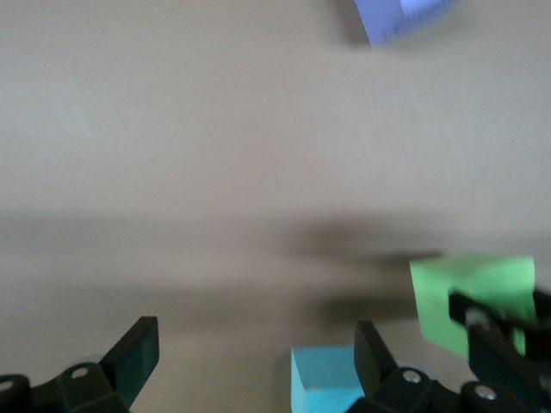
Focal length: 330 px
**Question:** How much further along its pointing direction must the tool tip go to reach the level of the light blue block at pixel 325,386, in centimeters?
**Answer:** 7.9 centimeters

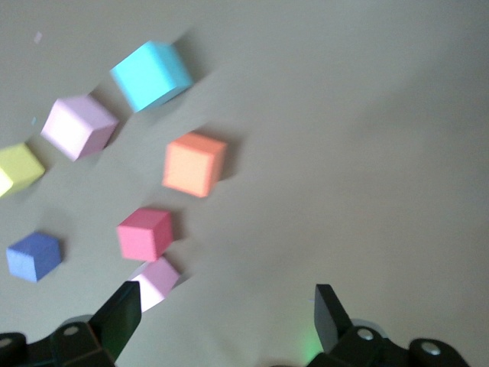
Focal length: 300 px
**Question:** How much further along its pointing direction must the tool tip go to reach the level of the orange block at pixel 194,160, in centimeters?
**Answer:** 22.8 centimeters

